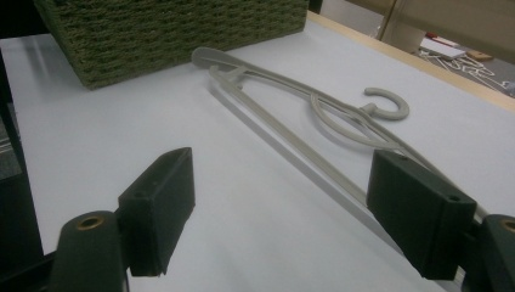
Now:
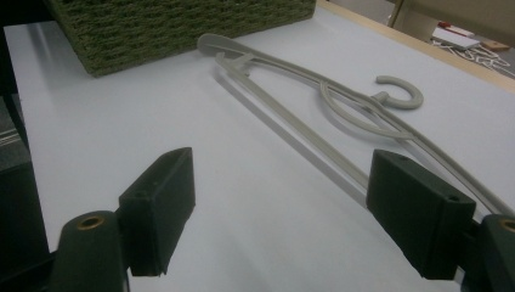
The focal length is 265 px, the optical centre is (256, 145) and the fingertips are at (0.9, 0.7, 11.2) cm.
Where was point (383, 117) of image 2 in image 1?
[371, 128]
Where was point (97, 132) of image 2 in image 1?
[93, 142]
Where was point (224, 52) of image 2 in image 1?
[217, 65]
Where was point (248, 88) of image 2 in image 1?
[241, 100]
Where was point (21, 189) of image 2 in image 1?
[14, 198]
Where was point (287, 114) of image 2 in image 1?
[279, 126]
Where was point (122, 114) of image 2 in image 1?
[117, 126]
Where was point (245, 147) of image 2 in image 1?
[239, 158]
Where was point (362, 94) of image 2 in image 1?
[351, 105]
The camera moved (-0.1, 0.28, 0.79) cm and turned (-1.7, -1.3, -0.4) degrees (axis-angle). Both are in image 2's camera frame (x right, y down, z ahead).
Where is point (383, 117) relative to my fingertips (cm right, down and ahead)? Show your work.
Match in image 1: (371, 128)
Lens distortion: small
Corrected for the turn = (371, 128) rotated by (1.7, 1.3, 0.4) degrees = (379, 121)
Parallax in x = 379 − 383 = -4 px, too small to triangulate
Estimated depth ≈ 27.4 cm
Right of the camera = (x − centre x) × depth ÷ focal length = (383 − 256) × 27.4 ÷ 265 = 13.1 cm
Down from the camera = (y − centre y) × depth ÷ focal length = (117 − 145) × 27.4 ÷ 265 = -2.9 cm
From the fingertips = (right, down, depth) − fingertips = (13.1, -2.9, 27.4) − (0.9, 0.7, 11.2) = (12.2, -3.6, 16.2) cm
Between the fingers? no
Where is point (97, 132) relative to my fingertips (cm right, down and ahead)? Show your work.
Match in image 1: (93, 142)
Lens distortion: small
Corrected for the turn = (93, 142) rotated by (1.7, 1.3, 0.4) degrees = (101, 133)
Parallax in x = 101 − 97 = 4 px, too small to triangulate
Estimated depth ≈ 25.4 cm
Right of the camera ≈ -15.4 cm
Down from the camera ≈ -1.3 cm
From the fingertips = (right, down, depth) − fingertips = (-15.4, -1.3, 25.4) − (0.9, 0.7, 11.2) = (-16.3, -2.0, 14.2) cm
Between the fingers? no
